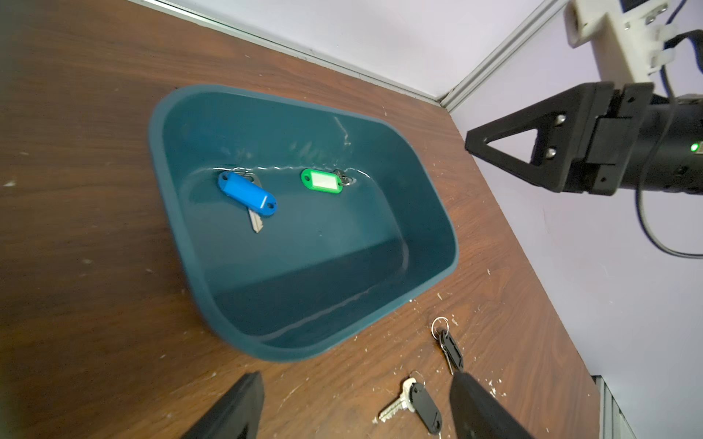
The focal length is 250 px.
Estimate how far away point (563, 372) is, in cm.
46.6
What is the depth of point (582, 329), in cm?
57.0
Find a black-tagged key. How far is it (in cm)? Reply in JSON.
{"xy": [421, 400], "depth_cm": 23.4}
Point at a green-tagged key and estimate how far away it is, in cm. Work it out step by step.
Pixel: (318, 180)
Endpoints: (301, 177), (342, 185)
Span in pixels = sqrt((342 - 301)^2 + (185 - 177)^2) = 42 px
Actual span ≈ 4.7 cm
Depth = focal length * actual span / span in pixels = 250 * 4.7 / 42 = 28.0 cm
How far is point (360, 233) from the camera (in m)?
0.276
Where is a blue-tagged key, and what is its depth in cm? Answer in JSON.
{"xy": [233, 183], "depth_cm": 19.6}
